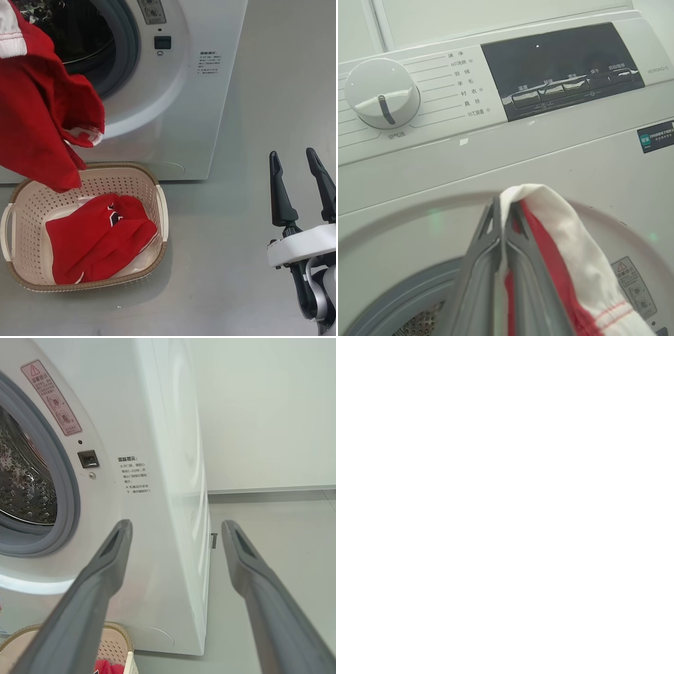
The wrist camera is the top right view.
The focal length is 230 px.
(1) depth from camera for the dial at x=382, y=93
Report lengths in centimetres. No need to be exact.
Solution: Around 17 centimetres.
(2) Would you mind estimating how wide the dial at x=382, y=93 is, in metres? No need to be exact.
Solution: roughly 0.05 metres
